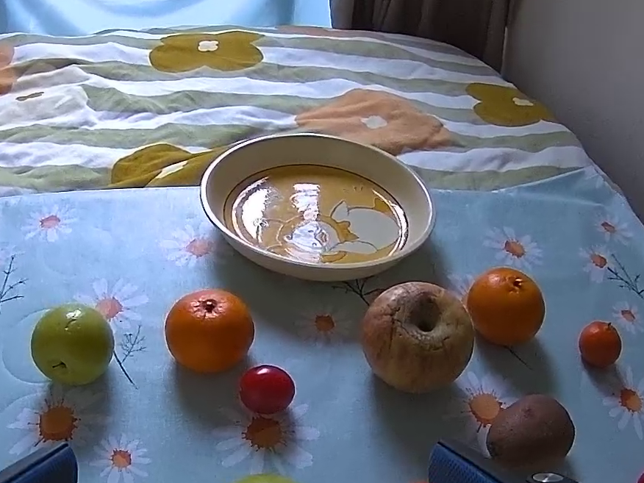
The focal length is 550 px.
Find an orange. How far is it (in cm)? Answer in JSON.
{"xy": [209, 324], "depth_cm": 33.9}
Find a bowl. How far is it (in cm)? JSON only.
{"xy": [303, 204], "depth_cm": 48.1}
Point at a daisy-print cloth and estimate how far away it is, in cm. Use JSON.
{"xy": [160, 437], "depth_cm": 33.0}
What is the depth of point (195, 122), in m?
0.960
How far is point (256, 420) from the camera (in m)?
0.341
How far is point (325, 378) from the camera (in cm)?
36.3
